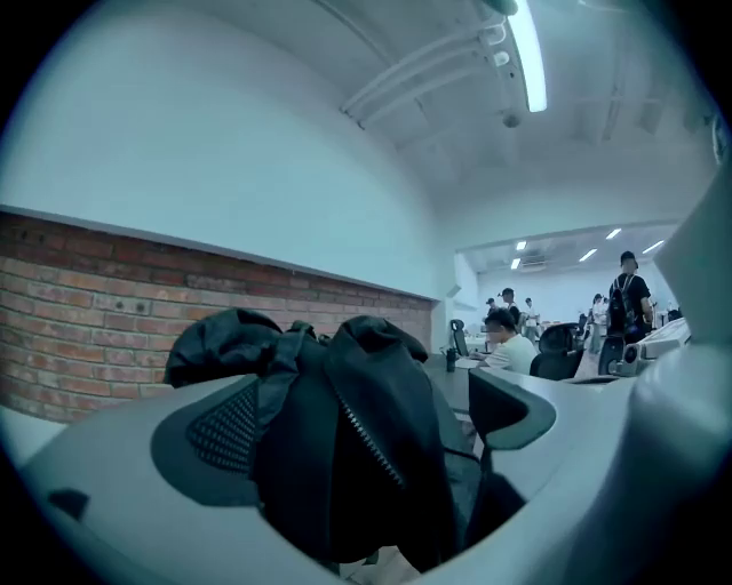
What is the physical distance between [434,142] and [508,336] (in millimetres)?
2055

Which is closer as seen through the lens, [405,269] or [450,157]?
[405,269]

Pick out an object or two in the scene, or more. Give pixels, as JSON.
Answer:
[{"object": "jacket", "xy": [342, 447]}]

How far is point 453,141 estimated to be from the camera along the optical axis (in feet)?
4.860

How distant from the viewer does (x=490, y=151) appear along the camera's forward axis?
1525mm

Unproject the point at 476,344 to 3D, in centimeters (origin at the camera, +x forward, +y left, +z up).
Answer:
(257.6, -184.9, -89.3)

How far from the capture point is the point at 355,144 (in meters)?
1.042

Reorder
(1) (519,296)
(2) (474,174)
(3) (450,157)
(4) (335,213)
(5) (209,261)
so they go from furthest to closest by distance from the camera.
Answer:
1. (1) (519,296)
2. (2) (474,174)
3. (3) (450,157)
4. (4) (335,213)
5. (5) (209,261)

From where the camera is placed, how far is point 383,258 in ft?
3.994

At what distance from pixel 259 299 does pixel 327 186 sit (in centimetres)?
68.2

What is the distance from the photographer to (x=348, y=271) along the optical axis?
37.13 inches

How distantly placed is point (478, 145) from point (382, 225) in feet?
5.831

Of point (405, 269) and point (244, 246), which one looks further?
point (405, 269)

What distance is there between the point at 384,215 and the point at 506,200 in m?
1.862

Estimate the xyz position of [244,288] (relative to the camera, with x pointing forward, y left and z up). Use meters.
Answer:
(0.617, 0.498, 0.014)

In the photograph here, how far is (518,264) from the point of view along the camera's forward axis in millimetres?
4340

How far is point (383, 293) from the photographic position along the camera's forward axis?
1.358 m

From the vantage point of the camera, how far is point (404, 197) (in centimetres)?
157.4
